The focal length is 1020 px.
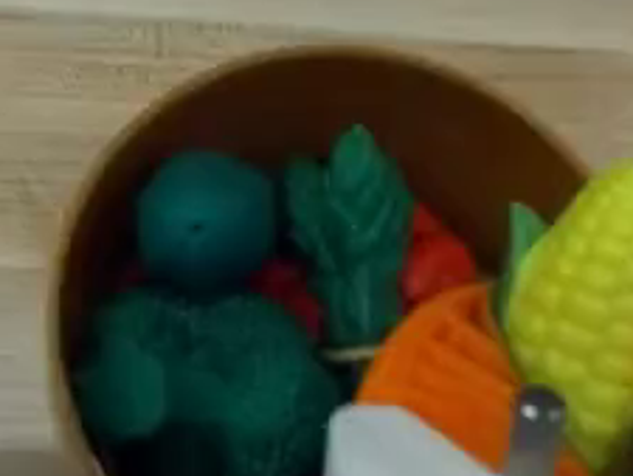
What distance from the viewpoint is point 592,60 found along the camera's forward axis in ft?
1.28

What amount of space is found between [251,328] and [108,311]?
3.4 centimetres

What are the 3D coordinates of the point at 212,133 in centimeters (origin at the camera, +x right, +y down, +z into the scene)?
(-2.6, -2.6, 25.7)

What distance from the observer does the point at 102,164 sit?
22.4 centimetres

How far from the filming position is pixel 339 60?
24.9 cm

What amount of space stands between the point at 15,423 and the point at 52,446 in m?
0.01

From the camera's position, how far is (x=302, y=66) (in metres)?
0.25

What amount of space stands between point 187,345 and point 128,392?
19 millimetres

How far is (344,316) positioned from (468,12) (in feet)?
0.59

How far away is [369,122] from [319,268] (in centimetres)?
4.3

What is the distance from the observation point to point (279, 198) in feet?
0.87

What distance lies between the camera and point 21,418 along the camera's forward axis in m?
0.30

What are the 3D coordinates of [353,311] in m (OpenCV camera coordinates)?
(0.009, 0.018, 0.244)

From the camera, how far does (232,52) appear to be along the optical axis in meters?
0.36

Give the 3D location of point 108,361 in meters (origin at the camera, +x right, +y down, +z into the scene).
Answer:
(-0.046, 0.027, 0.224)

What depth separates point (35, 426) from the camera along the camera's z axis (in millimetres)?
297

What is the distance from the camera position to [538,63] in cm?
38.4
